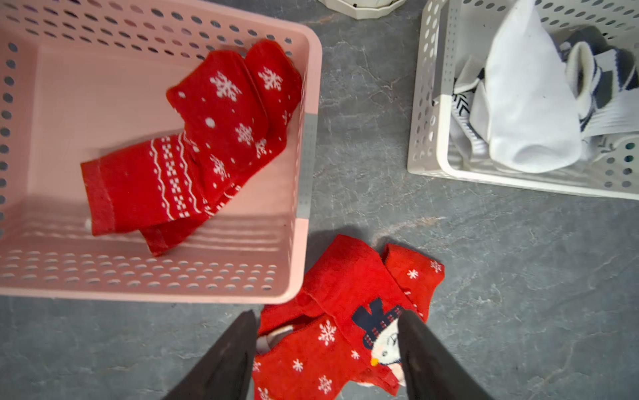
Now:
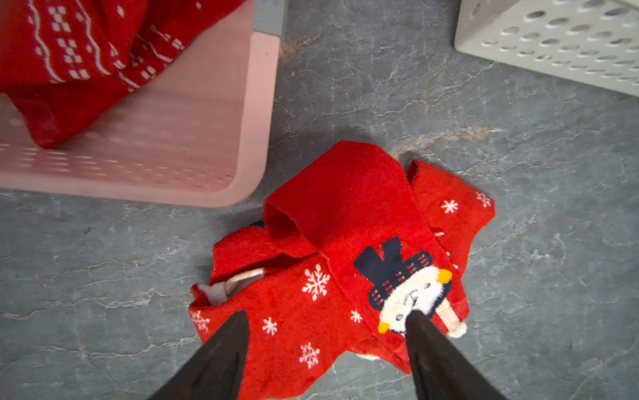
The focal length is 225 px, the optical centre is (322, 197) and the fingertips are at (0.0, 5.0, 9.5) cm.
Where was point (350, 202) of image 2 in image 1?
[346, 278]
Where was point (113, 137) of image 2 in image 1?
[196, 244]
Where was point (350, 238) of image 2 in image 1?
[348, 301]
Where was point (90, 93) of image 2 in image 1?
[186, 223]
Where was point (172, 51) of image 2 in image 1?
[234, 192]
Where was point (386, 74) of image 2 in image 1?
[365, 189]
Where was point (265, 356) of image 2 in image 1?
[295, 387]
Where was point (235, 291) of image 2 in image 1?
[274, 342]
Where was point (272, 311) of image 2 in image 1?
[299, 354]
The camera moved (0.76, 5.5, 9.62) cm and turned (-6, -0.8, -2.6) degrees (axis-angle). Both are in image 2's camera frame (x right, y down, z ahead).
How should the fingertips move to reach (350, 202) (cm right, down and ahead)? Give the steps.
Same point in image 1: (346, 278)
Lens distortion: small, but non-square pixels can throw off triangulation
Depth ~ 14.8 cm
Right of the camera = (x - centre x) * depth / focal length = (350 - 322) * 14.8 / 225 = 1.8 cm
Down from the camera = (y - centre y) * depth / focal length = (202 - 197) * 14.8 / 225 = 0.3 cm
Offset = (right, down, depth) - fingertips = (1.8, 0.3, 14.8) - (0.0, 5.0, 9.5) = (1.8, -4.7, 5.3) cm
Would the fingertips close on that exact spot? no
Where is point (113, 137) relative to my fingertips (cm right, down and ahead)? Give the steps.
Same point in image 1: (196, 244)
Lens distortion: small
With the camera's turn undone = (196, 244) rotated by (6, 0.8, 2.6) degrees = (200, 214)
Disparity in x = 200 - 113 = 87 px
Pixels from centre = 200 - 322 = -122 px
Depth = (focal length * move right - pixels from centre * move ahead) / disparity = (225 * 0.76 - (-122) * 9.62) / 87 = (171 - (-1173.64)) / 87 = 1344.64 / 87 = 15.5 cm
Right of the camera ~ -14.5 cm
Down from the camera ~ -3.8 cm
Offset = (right, down, depth) - fingertips = (-14.5, -3.8, 15.5) - (0.0, 5.0, 9.5) = (-14.5, -8.8, 6.0) cm
Would the fingertips close on that exact spot? no
